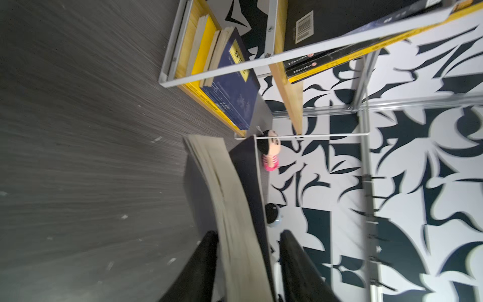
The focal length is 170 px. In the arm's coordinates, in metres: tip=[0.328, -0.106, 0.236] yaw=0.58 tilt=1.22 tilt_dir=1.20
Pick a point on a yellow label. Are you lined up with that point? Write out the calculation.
Yellow label: pixel (235, 51)
Spot straight below the gripper: (58, 206)
Error right in the picture ≈ 0.203 m
Error up in the picture ≈ 0.262 m
Picture right, in the arm's axes = (cos(yaw), sin(yaw)) = (cos(0.58), sin(0.58)) = (0.836, 0.548)
Picture up, in the arm's axes = (-sin(yaw), cos(yaw)) = (-0.548, 0.836)
Move = error right × picture right + error up × picture up = 0.203 × (0.836, 0.548) + 0.262 × (-0.548, 0.836) = (0.026, 0.330) m
Target = tip + move = (0.328, -0.106) + (0.026, 0.330) = (0.354, 0.224) m
Distance to move = √(0.026² + 0.330²) = 0.331 m
Lined up (within 0.02 m)? 0.331 ≥ 0.02, so no
